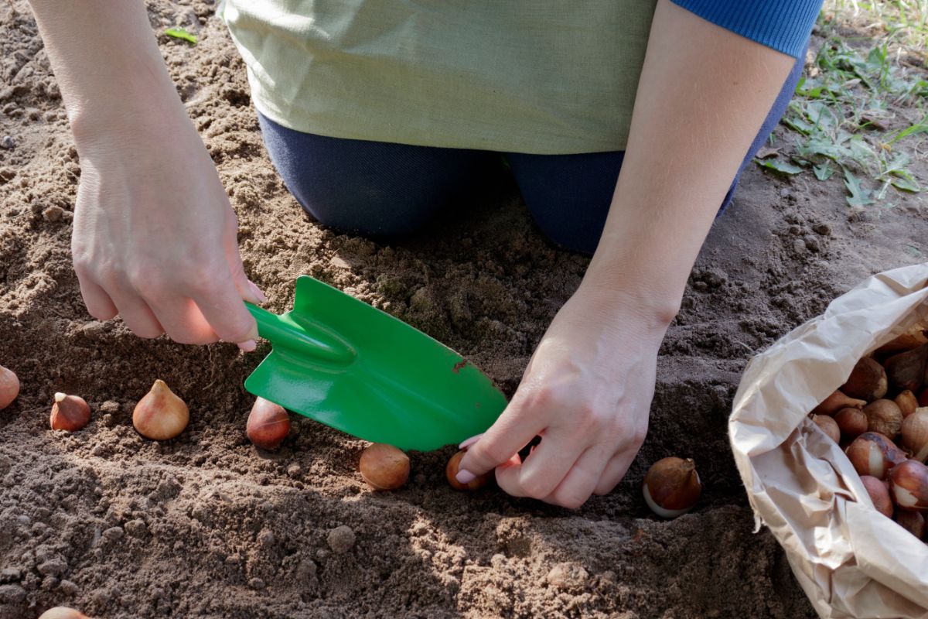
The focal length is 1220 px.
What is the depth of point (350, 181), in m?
0.871
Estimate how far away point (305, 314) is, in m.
0.788
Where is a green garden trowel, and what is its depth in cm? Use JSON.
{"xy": [370, 372], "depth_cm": 78.6}
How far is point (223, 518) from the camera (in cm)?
70.6
